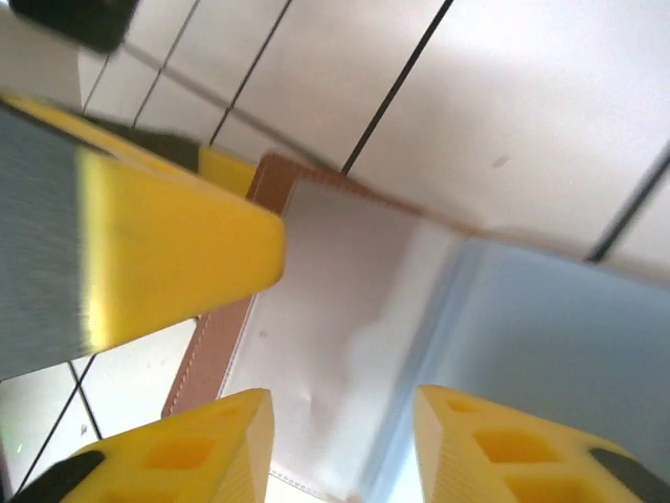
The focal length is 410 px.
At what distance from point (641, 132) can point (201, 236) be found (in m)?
0.126

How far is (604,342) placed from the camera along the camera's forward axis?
0.346ft

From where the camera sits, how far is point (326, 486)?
0.137 m

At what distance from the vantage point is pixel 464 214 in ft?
0.473

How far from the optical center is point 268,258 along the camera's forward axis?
0.087m

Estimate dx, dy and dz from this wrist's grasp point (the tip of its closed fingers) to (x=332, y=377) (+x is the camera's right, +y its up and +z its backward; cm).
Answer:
(-0.3, -0.7, -4.8)

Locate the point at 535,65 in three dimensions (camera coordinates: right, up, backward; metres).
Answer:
(0.069, 0.066, -0.141)

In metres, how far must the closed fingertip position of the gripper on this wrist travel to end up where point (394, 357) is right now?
0.045

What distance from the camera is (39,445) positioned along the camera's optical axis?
0.277 metres

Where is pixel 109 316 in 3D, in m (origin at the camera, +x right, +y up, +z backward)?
(-0.038, -0.010, -0.070)

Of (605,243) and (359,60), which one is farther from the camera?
(359,60)

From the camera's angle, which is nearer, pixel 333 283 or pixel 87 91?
pixel 333 283

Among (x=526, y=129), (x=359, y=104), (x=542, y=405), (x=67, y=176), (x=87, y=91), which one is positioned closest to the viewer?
(x=67, y=176)

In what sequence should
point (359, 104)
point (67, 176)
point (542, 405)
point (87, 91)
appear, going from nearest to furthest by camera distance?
point (67, 176) → point (542, 405) → point (359, 104) → point (87, 91)

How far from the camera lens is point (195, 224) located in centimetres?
7.6

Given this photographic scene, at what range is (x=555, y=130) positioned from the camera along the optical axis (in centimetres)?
13.3

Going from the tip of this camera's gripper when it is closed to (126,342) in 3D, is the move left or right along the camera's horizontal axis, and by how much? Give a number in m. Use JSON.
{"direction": "left", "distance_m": 0.039}

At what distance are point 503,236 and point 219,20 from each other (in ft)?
0.771

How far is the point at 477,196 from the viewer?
0.143m

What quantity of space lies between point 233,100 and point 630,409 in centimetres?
22.8

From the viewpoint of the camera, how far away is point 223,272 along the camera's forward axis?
0.081 m

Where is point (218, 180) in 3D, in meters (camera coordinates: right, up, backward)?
(-0.046, 0.029, -0.162)

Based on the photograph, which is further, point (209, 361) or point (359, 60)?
point (359, 60)

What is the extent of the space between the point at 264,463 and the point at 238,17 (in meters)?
0.258

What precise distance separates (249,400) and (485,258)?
0.083 meters

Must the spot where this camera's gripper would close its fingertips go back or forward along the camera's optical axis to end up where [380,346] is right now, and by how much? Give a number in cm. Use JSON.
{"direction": "forward", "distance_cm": 4.5}

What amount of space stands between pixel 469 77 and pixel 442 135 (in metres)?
0.024
